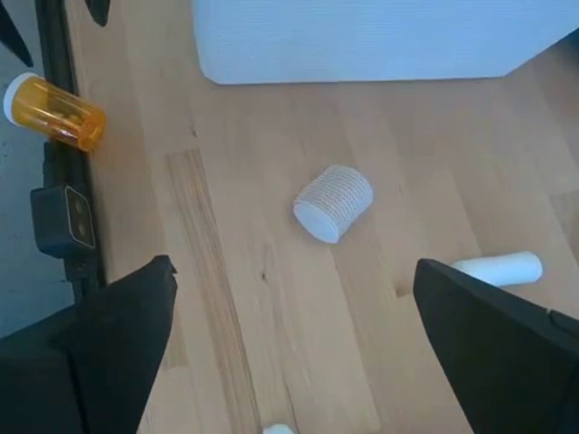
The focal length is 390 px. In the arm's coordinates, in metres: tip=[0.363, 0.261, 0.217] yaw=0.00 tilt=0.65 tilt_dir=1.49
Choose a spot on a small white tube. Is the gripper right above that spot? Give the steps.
Small white tube: at (514, 269)
Where the gripper would land: (253, 312)
Error right in the image ≈ 0.227 m
Error up in the image ≈ 0.037 m
Image right, in the arm's axes = (cos(yaw), sin(yaw)) = (cos(0.00), sin(0.00)) = (1.000, 0.000)
Image up, in the arm's axes = (-sin(yaw), cos(yaw)) = (0.000, 1.000)
Move = error right × image right + error up × image up = 0.227 × (1.000, 0.000) + 0.037 × (0.000, 1.000) = (0.227, 0.037) m
New position = tip + move = (0.363, 0.261) + (0.227, 0.037) = (0.590, 0.298) m
Distance to move = √(0.227² + 0.037²) = 0.230 m
Lined up (within 0.02 m)? 0.230 ≥ 0.02, so no
